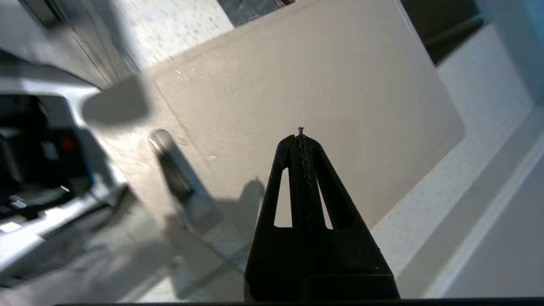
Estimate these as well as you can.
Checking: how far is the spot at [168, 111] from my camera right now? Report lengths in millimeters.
241
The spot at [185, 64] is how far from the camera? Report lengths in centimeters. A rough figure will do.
25
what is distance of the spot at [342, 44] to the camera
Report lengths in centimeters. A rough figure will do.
31
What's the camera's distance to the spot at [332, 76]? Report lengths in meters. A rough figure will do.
0.30
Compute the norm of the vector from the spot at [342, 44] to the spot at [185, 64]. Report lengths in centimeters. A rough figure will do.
17
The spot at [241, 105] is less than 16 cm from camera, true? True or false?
False
